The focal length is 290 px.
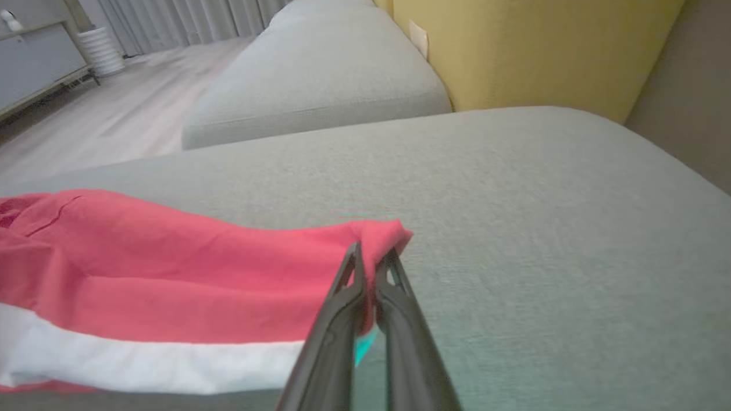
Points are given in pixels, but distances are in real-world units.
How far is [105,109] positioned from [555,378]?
8.430 ft

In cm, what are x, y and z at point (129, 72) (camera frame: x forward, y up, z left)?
(258.4, 118.8, 210.6)

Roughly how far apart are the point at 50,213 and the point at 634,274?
15.17 inches

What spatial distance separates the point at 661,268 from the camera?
0.586 ft

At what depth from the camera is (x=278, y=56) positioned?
731mm

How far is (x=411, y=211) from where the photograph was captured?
9.17 inches

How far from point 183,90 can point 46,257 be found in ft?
7.183

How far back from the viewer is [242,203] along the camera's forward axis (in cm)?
26.0

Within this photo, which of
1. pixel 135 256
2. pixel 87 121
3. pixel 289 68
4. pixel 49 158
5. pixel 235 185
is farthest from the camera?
pixel 87 121

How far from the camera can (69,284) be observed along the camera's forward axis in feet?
0.488

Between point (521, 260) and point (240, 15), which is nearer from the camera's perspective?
point (521, 260)

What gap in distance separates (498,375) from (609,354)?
6.3 cm

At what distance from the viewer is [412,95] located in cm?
56.2

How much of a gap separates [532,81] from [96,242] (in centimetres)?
57.7

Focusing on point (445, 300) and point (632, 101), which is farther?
point (632, 101)

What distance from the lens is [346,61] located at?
2.131ft

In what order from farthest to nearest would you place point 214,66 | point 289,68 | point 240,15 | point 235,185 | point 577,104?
point 240,15 > point 214,66 > point 289,68 > point 577,104 > point 235,185

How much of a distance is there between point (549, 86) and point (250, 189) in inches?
19.49

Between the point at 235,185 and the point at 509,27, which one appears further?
the point at 509,27

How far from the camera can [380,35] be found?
0.846 meters

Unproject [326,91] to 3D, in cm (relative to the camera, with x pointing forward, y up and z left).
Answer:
(56.5, 21.7, 7.5)

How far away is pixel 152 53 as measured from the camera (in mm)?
3234

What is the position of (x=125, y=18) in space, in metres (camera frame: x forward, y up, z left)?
(3.029, 1.966, 2.522)
